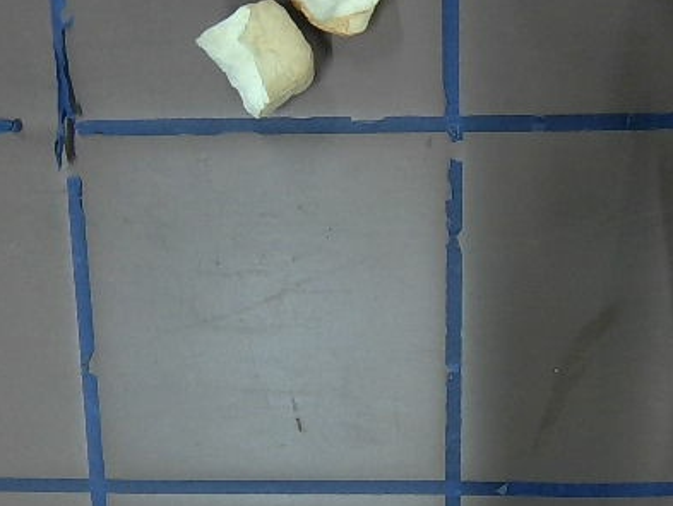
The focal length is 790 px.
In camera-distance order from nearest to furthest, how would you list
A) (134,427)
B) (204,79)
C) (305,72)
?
(305,72), (204,79), (134,427)

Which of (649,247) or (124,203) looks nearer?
(649,247)

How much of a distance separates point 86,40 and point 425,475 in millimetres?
350

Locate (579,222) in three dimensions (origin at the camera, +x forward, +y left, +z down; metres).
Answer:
(0.485, -0.151, -0.019)

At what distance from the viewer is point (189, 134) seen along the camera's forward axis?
50.8 cm

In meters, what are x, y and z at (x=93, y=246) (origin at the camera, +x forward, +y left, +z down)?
(0.526, 0.155, -0.004)

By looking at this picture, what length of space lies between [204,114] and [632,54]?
26.3 cm

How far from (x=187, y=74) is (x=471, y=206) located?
0.19 m

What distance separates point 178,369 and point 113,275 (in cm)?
7.4

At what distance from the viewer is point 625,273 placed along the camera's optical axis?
485mm

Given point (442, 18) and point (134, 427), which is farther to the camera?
point (134, 427)

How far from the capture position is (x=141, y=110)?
510 millimetres

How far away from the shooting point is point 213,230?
0.52 metres

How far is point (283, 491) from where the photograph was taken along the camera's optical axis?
53.6cm

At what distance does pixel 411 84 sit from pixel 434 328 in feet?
0.50

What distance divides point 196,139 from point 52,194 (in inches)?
3.94

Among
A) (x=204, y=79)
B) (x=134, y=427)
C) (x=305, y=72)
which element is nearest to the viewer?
(x=305, y=72)

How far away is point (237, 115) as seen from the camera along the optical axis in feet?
1.65

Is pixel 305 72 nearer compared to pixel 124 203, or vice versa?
pixel 305 72

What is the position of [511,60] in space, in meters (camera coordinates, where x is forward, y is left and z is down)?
(0.477, -0.105, -0.116)

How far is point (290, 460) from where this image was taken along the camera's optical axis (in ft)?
1.74

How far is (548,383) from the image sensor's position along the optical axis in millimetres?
502

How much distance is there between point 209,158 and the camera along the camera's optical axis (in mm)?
509
